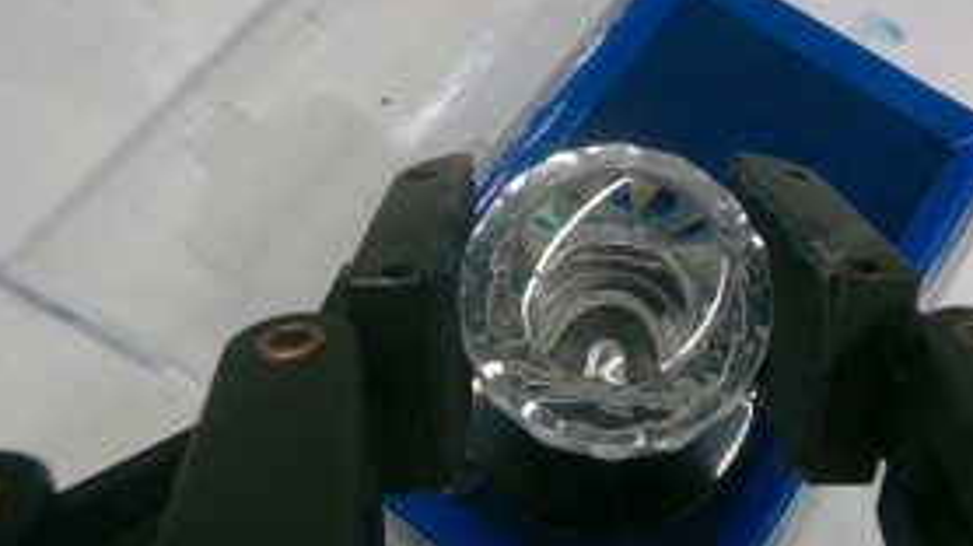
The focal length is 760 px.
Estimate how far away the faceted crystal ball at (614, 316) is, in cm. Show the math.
Real size: about 3.7 cm
Edges: (614, 145), (614, 460)
Size in the image = 460 - 145 = 315 px
Distance = focal length * real size / size in the image = 760 * 3.7 / 315 = 8.9 cm
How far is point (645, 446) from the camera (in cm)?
8.5
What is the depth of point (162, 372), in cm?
15.4
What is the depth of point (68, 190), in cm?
16.7
